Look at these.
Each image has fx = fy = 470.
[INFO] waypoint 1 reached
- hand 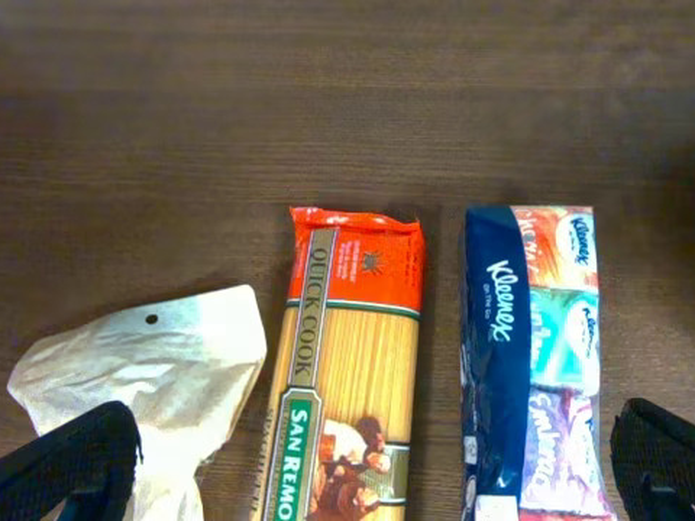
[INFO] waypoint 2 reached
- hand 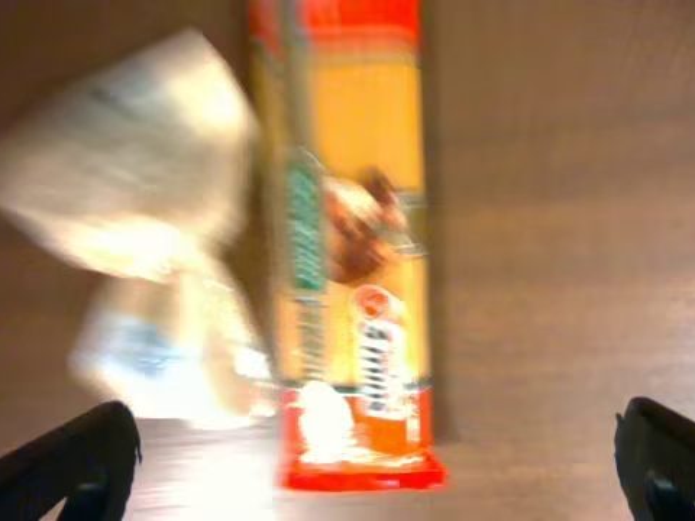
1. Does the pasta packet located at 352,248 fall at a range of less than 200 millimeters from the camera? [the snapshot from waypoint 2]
no
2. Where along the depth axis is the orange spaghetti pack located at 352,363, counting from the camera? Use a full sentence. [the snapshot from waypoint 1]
Seen from the camera, the orange spaghetti pack located at 352,363 lies at a depth of 273 millimeters.
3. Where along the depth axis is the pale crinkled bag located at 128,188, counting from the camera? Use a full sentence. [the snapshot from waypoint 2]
Along the camera's viewing axis, the pale crinkled bag located at 128,188 is 273 millimeters out.
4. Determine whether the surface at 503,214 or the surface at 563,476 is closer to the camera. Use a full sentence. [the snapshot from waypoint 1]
Of the surface at 503,214 and the surface at 563,476, the shallower in depth is the surface at 563,476.
